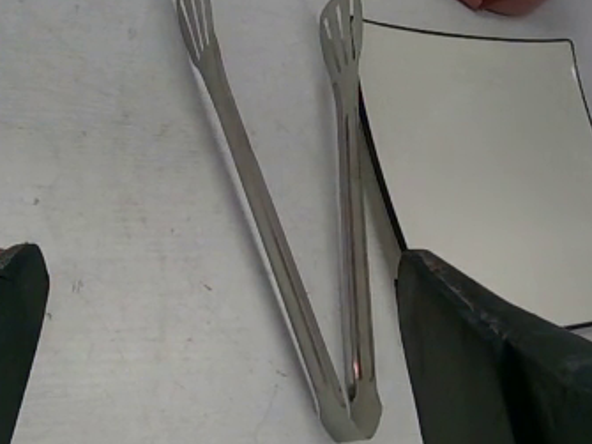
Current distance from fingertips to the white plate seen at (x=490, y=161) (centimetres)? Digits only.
36.1

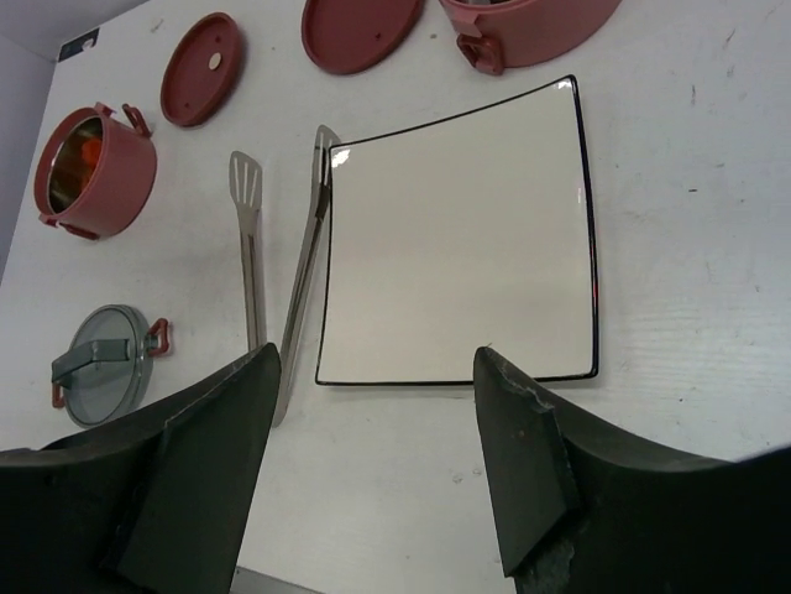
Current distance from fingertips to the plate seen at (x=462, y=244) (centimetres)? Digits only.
23.5

